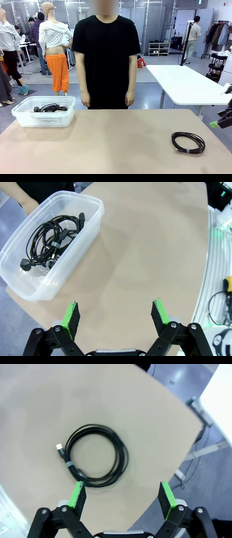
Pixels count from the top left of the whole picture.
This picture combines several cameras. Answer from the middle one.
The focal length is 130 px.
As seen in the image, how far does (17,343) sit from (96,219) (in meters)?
1.591

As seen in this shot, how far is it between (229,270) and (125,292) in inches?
26.14

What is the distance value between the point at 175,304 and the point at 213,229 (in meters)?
0.670

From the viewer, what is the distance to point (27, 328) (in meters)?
1.095

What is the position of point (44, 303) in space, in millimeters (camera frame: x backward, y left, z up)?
(-342, 210, -95)

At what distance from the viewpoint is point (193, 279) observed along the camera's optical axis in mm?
381

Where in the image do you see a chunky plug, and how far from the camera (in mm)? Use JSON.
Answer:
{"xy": [25, 264], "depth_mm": 314}

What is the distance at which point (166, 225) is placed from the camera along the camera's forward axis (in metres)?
0.454

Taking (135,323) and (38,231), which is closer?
(135,323)

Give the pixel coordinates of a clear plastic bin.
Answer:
(93, 222)

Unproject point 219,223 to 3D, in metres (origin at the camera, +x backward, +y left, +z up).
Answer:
(-0.671, -0.726, 0.331)

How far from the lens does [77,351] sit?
68 mm

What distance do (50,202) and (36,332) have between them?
1.396ft

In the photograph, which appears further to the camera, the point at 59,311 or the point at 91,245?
the point at 91,245

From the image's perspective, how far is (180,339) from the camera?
88mm

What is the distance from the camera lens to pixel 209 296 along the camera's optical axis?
505mm

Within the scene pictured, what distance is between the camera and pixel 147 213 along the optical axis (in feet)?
1.543

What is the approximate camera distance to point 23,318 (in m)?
1.130
